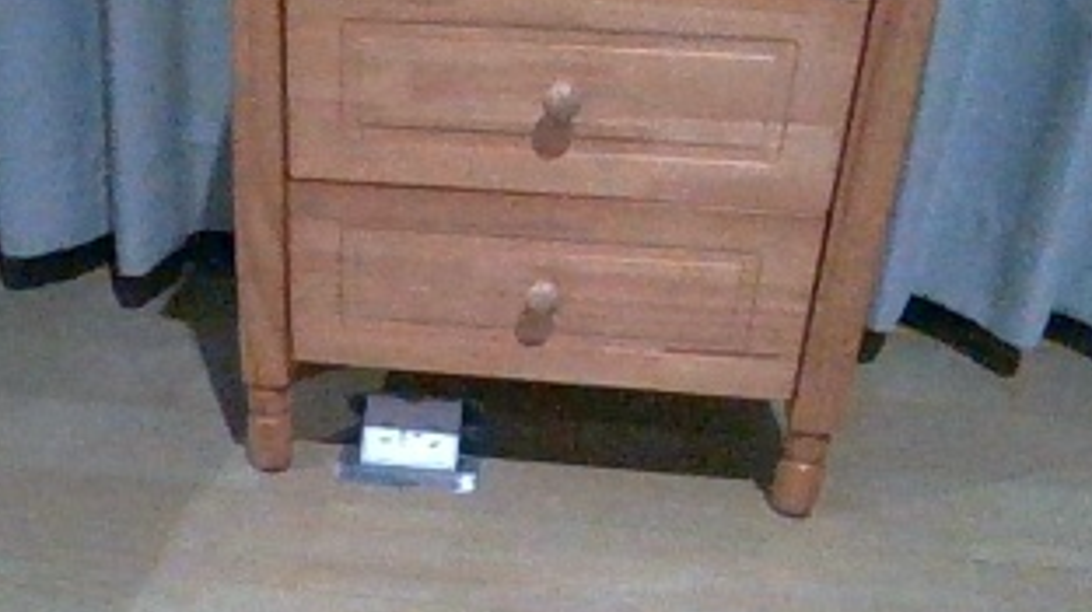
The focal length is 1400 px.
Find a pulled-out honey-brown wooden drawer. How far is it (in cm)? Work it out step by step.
Location: (428, 78)
Edge pixels: (288, 65), (847, 105)
Apparent size = √((847 − 288)² + (105 − 65)²) = 560 px
Actual size ≈ 36.9 cm
Depth = focal length × actual size ÷ apparent size = 1400 × 36.9 ÷ 560 = 92.2 cm
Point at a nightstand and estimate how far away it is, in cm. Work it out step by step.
Location: (579, 43)
Edge pixels: (235, 91), (901, 152)
Apparent size = √((901 − 235)² + (152 − 91)²) = 669 px
Actual size ≈ 44.3 cm
Depth = focal length × actual size ÷ apparent size = 1400 × 44.3 ÷ 669 = 92.7 cm
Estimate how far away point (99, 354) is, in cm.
133.4
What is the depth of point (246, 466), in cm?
115.6
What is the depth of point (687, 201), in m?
0.950
